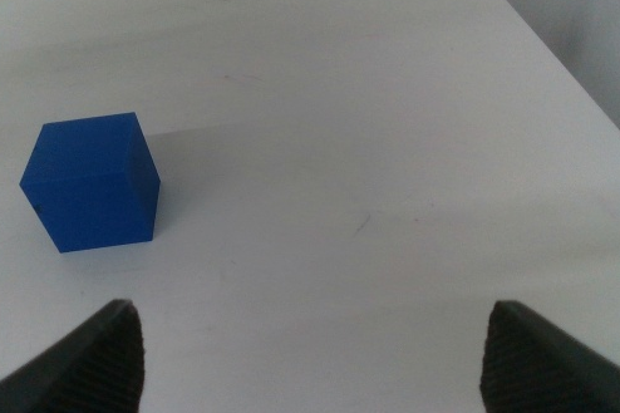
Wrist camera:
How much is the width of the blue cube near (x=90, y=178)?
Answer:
7.4 cm
